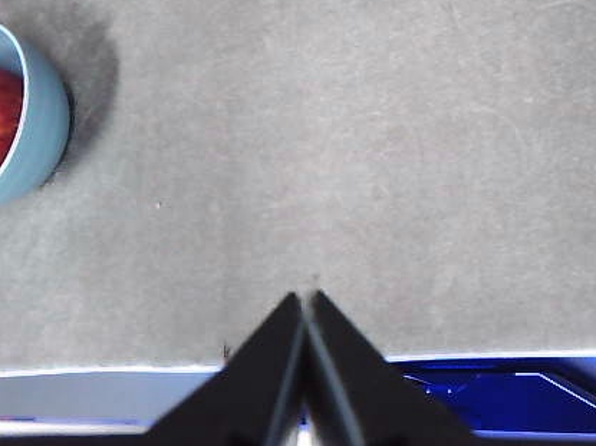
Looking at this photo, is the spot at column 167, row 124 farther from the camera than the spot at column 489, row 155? Yes
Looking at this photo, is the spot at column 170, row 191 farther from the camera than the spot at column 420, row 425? Yes
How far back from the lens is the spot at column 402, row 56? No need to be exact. It's 13 inches away.
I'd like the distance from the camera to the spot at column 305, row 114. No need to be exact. Somewhere near 14 inches.
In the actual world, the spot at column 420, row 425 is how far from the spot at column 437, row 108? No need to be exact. 10 inches or so.
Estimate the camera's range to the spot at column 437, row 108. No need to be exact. That's 12 inches.
